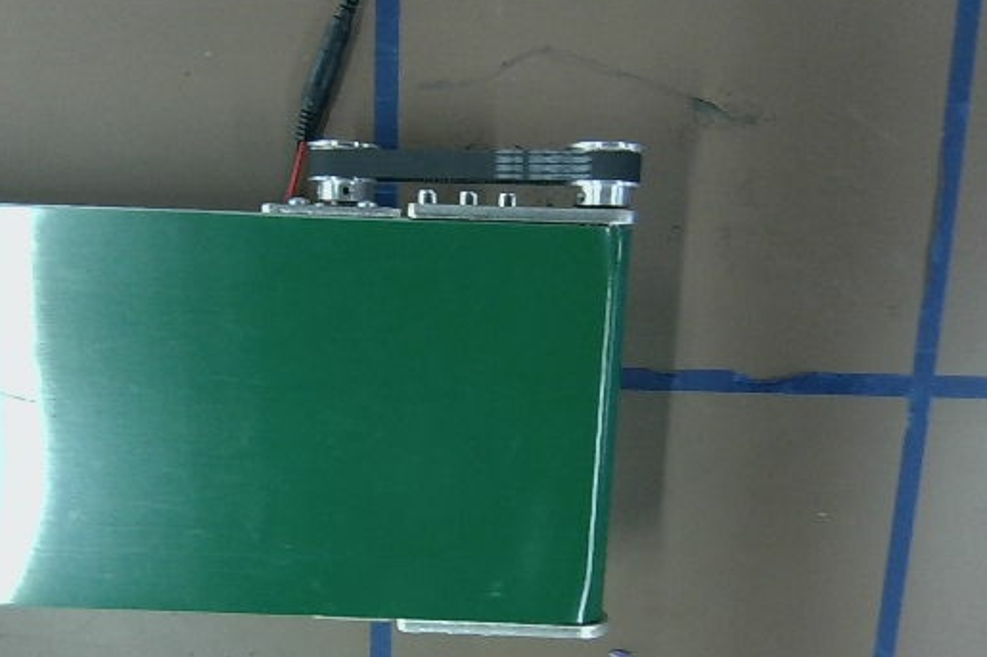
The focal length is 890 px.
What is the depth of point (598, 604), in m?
0.336
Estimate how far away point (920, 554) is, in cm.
40.6
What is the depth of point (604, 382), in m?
0.320
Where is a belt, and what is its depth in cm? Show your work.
Location: (292, 412)
Endpoints: (212, 610), (220, 214)
Apparent size = √((220 - 212)² + (610 - 214)²) = 396 px
Actual size ≈ 14.8 cm
Distance = focal length × actual size / apparent size = 890 × 14.8 / 396 = 33.3 cm
